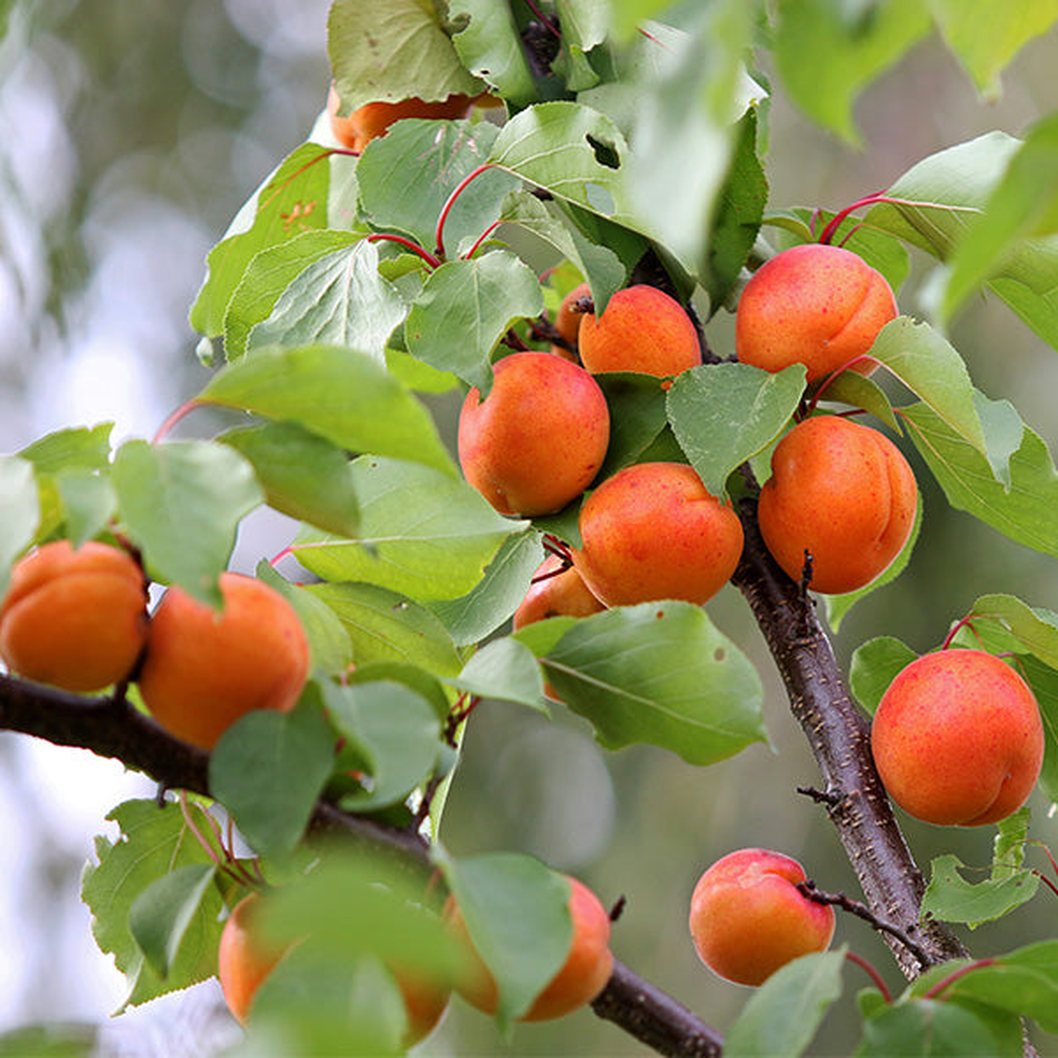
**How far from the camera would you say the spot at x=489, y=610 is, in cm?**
52.6cm

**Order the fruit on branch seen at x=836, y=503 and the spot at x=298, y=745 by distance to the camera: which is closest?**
the spot at x=298, y=745

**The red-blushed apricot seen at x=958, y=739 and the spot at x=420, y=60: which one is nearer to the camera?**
the red-blushed apricot seen at x=958, y=739

